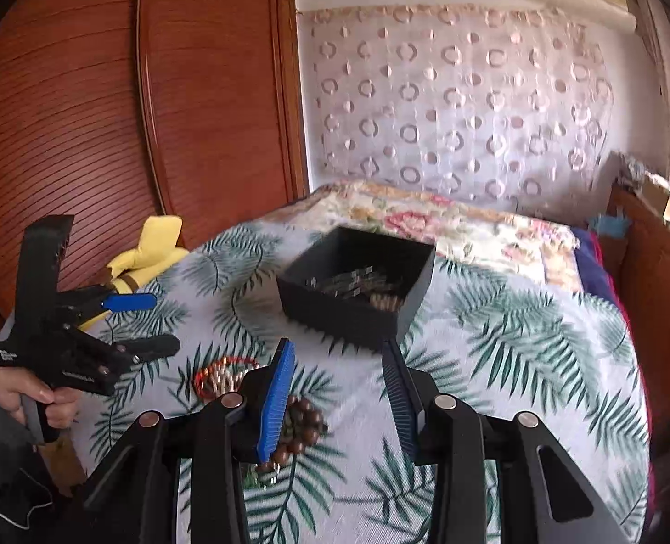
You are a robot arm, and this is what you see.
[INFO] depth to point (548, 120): 1.27 meters
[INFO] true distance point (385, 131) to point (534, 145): 1.11 meters
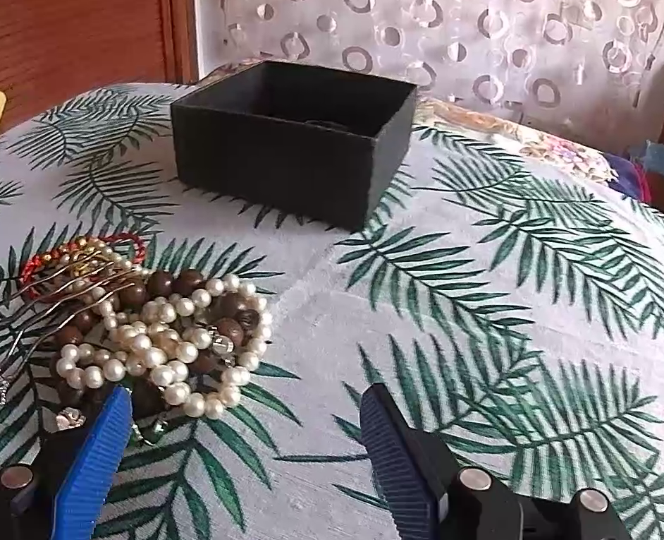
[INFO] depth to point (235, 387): 0.15 meters
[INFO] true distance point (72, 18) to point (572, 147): 1.50 meters
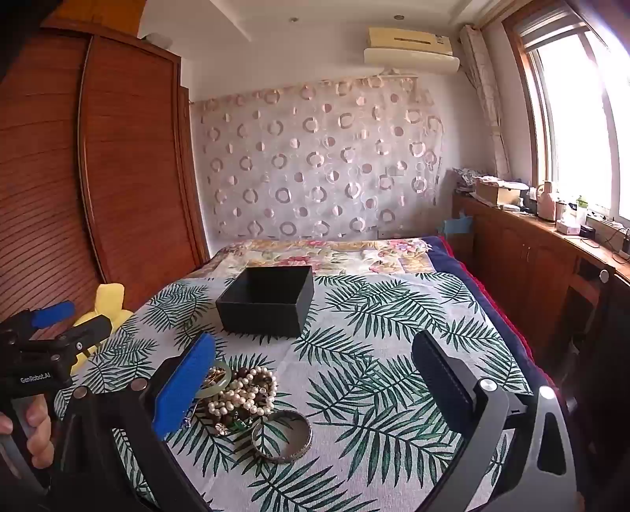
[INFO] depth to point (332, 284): 0.48 meters
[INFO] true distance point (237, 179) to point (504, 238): 2.29 meters
